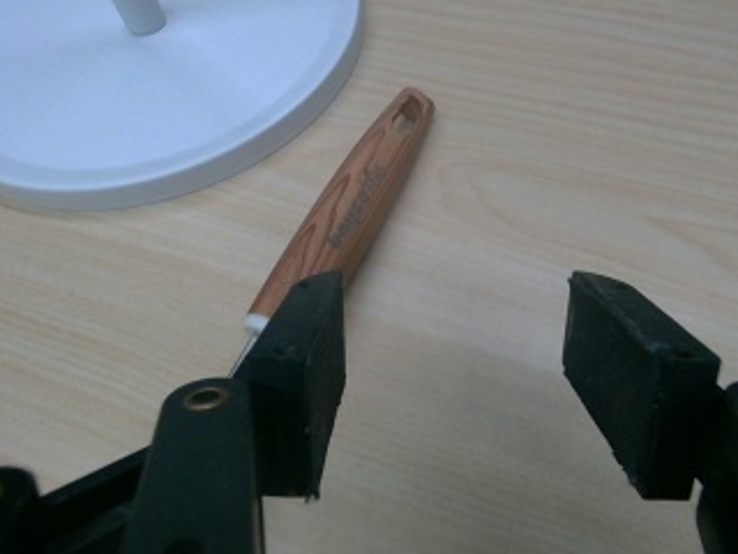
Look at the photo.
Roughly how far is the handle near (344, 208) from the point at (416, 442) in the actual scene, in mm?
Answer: 82 millimeters
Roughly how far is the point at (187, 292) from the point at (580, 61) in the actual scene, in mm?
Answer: 197 millimeters
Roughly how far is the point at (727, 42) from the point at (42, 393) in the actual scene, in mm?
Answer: 317 millimeters
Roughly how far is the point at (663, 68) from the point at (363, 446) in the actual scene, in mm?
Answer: 208 millimeters
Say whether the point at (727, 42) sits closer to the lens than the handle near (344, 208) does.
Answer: no
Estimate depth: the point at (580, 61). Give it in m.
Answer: 0.223 meters
